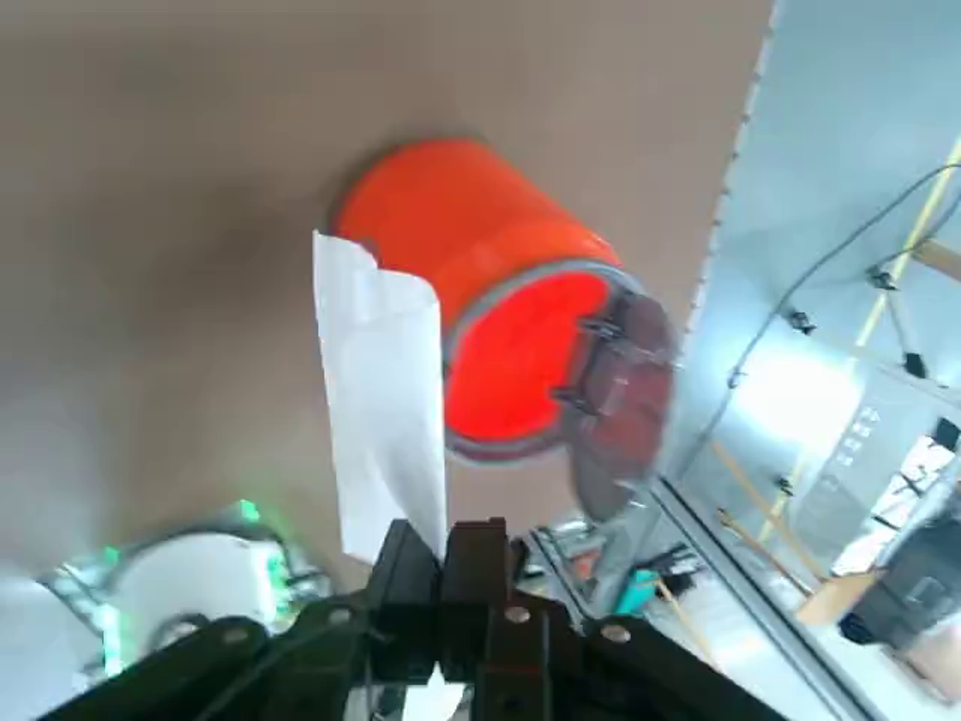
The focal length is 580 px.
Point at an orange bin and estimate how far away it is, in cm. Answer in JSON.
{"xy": [445, 214], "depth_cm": 37.2}
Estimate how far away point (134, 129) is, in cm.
37.6
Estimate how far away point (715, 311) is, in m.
2.030
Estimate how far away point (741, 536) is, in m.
3.187
